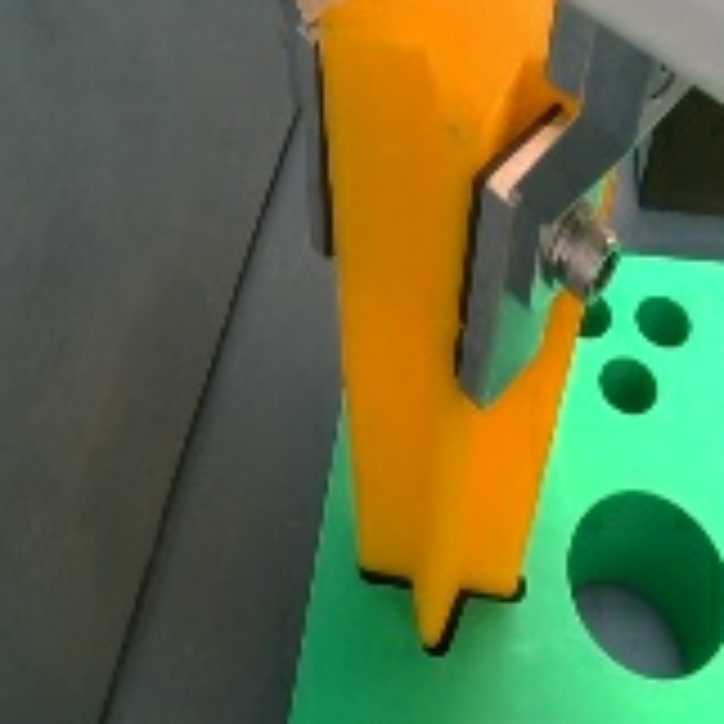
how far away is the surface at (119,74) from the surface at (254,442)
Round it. 0.15 m.
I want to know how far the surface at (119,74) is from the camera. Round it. 0.35 m.
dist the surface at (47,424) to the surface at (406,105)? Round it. 0.21 m.
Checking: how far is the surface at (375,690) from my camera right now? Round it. 0.22 m.
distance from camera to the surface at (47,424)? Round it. 0.28 m.
